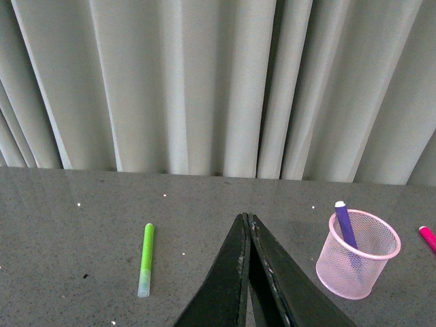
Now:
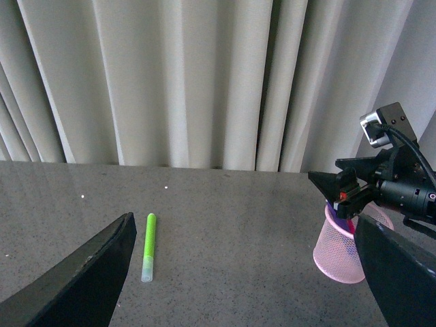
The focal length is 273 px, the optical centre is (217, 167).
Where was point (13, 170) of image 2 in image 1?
[8, 176]
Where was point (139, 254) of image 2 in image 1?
[136, 267]
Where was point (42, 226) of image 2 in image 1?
[36, 236]
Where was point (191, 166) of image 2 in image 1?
[190, 173]
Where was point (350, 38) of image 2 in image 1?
[355, 44]
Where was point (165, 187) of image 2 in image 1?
[164, 195]
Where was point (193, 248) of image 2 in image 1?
[192, 261]
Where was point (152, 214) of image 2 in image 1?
[150, 224]
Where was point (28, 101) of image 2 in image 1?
[23, 106]
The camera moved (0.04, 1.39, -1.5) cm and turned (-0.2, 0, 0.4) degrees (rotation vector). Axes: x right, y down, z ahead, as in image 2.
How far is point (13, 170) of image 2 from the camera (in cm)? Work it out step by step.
Same point in image 1: (8, 176)
Lens distortion: small
Corrected for the turn = (8, 176) rotated by (0.2, 0, -0.4) degrees = (8, 177)
Disparity in y = 177 − 170 = 7 px, too small to triangulate
Depth by eye ≈ 61.9 cm
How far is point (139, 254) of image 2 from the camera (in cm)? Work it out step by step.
Same point in image 1: (136, 267)
Lens distortion: small
Corrected for the turn = (136, 267) rotated by (0.2, 0, -0.4) degrees = (137, 266)
Disparity in y = 266 − 254 = 12 px
Pixels from centre = 266 − 167 = 99 px
Depth = (focal length × move down − pixels from centre × move ahead) / disparity = (273 × 1.39 − 99 × (-1.5)) / 12 = (379.47 − (-148.5)) / 12 = 527.97 / 12 = 44.0 cm
